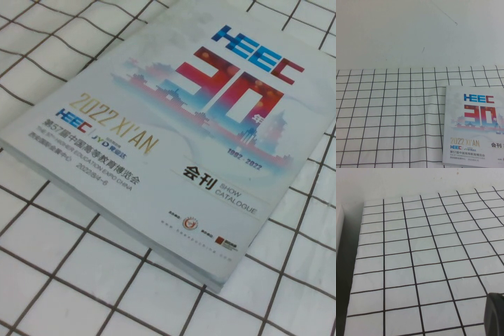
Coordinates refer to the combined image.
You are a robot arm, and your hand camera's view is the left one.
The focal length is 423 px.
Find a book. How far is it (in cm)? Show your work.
Location: (181, 134)
Edges: (102, 57), (290, 182)
Size in pixels = sqrt((290 - 102)^2 + (182 - 57)^2) = 226 px
Actual size: about 21.6 cm
Depth = focal length * actual size / size in pixels = 423 * 21.6 / 226 = 40.4 cm
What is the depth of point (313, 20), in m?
0.530
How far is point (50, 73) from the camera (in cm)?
40.0
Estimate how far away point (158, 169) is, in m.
0.353
